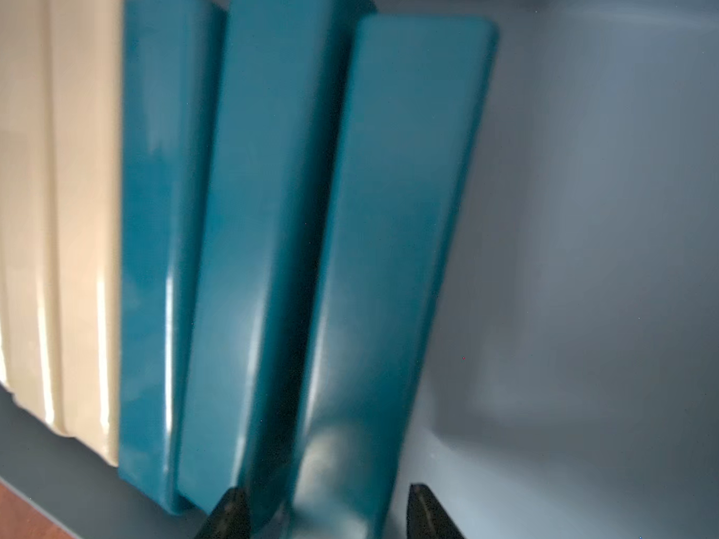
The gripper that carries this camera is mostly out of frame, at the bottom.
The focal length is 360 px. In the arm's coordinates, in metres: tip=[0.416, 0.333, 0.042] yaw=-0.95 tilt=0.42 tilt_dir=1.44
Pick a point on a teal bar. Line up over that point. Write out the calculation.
Teal bar: pixel (367, 324)
Going straight down, the gripper lands at: (338, 512)
Gap right in the image ≈ 0.009 m
Gap up in the image ≈ 0.050 m
Image right, in the arm's axes = (cos(yaw), sin(yaw)) = (cos(-0.95), sin(-0.95)) = (0.582, -0.813)
Image up, in the arm's axes = (-sin(yaw), cos(yaw)) = (0.813, 0.582)
Move = gap right × image right + gap up × image up = 0.009 × (0.582, -0.813) + 0.050 × (0.813, 0.582) = (0.046, 0.022) m
Target = tip + move = (0.416, 0.333) + (0.046, 0.022) = (0.462, 0.355) m
Length of the move = √(0.046² + 0.022²) = 0.051 m
Lined up already (within 0.02 m)? 0.051 ≥ 0.02, so no
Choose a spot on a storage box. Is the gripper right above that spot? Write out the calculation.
Storage box: pixel (607, 269)
Going straight down, the gripper lands at: (338, 512)
Gap right in the image ≈ 0.062 m
Gap up in the image ≈ 0.061 m
Image right, in the arm's axes = (cos(yaw), sin(yaw)) = (cos(-0.95), sin(-0.95)) = (0.582, -0.813)
Image up, in the arm's axes = (-sin(yaw), cos(yaw)) = (0.813, 0.582)
Move = gap right × image right + gap up × image up = 0.062 × (0.582, -0.813) + 0.061 × (0.813, 0.582) = (0.086, -0.015) m
Target = tip + move = (0.416, 0.333) + (0.086, -0.015) = (0.502, 0.318) m
Length of the move = √(0.086² + (-0.015)²) = 0.087 m
Lined up (within 0.02 m)? 0.087 ≥ 0.02, so no
